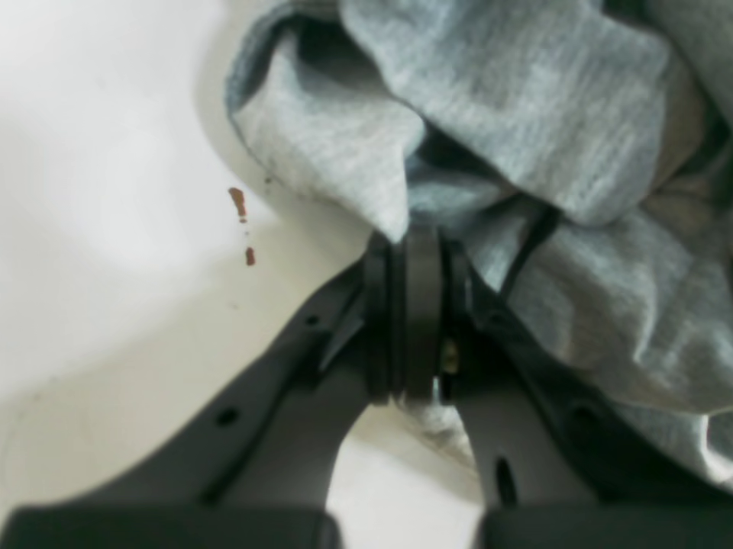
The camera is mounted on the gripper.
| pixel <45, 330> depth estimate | 0.125m. |
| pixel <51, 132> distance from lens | 0.126m. |
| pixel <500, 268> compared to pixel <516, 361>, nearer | Pixel <516, 361>. |
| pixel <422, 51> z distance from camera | 0.112m. |
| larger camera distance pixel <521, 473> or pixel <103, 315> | Pixel <103, 315>. |
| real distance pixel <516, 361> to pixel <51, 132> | 0.138m. |
